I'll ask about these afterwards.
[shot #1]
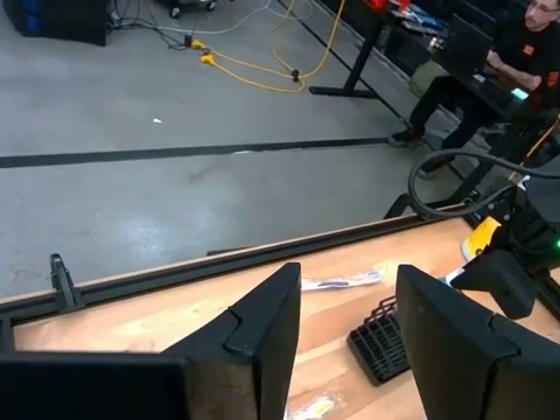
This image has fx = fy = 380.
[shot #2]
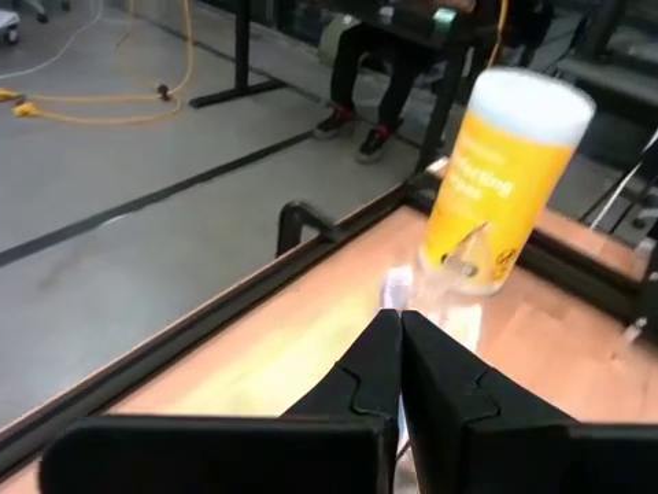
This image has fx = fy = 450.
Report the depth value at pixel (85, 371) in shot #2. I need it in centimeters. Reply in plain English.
Approximately 127 cm.
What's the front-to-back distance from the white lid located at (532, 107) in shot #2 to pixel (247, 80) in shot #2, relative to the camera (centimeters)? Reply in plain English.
Pixel (247, 80) in shot #2 is farther by 254 cm.
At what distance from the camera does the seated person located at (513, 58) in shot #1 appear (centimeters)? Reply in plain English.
It's roughly 230 cm from the lens.
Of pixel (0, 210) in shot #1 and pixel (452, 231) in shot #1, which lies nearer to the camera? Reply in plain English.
Pixel (452, 231) in shot #1 is closest.
